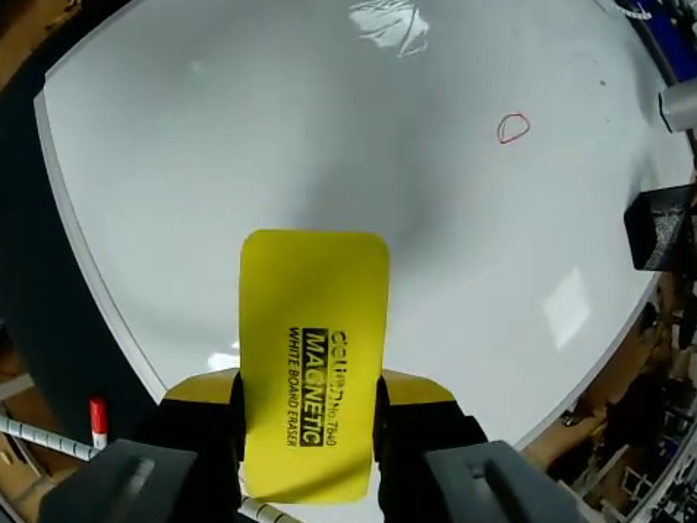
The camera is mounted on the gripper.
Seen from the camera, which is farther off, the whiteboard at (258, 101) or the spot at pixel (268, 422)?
whiteboard at (258, 101)

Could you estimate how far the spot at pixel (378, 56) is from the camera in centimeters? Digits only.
19.8

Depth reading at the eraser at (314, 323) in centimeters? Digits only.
8.9

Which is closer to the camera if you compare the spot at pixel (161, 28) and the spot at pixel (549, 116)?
spot at pixel (161, 28)

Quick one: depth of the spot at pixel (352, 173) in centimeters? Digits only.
20.0

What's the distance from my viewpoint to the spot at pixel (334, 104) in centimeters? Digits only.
19.6

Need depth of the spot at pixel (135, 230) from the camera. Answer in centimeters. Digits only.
18.4

